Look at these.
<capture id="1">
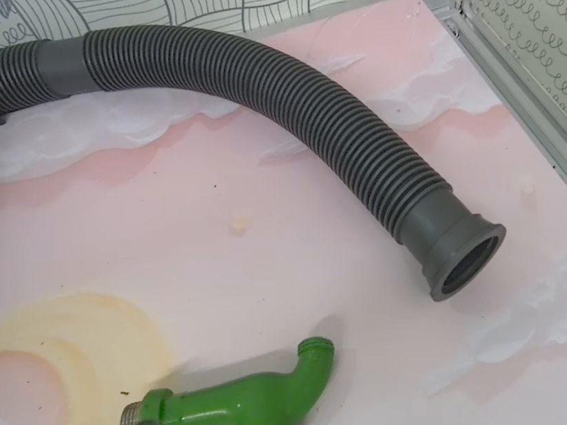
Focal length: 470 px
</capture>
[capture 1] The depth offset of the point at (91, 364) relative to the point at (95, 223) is -0.058 meters.
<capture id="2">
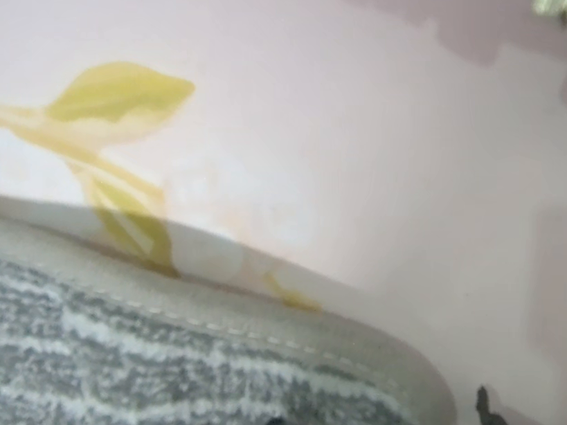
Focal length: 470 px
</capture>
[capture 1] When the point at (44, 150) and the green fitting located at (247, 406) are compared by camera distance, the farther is the point at (44, 150).
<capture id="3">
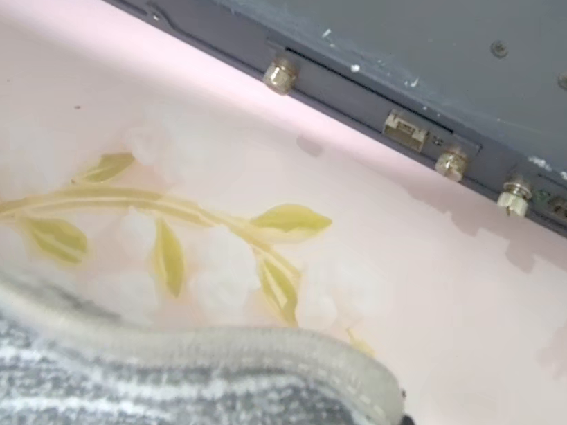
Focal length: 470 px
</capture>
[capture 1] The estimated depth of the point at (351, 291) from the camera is 0.289 meters.
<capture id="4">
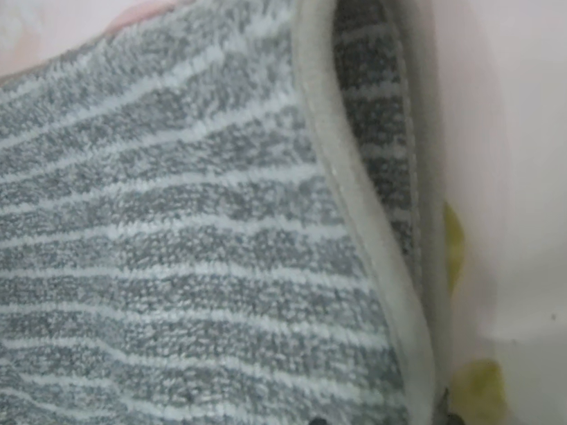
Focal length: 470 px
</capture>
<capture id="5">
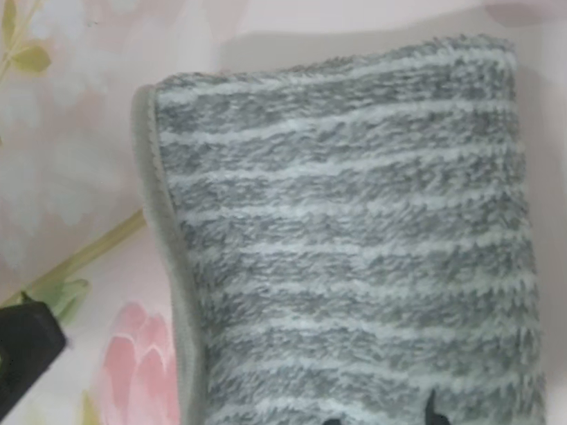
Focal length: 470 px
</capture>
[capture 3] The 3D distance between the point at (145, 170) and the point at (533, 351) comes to 0.164 meters.
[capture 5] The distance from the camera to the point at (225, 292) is 0.165 meters.
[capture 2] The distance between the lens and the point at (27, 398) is 0.126 meters.
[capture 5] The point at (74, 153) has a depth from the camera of 0.255 meters.
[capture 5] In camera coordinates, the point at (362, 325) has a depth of 0.141 meters.
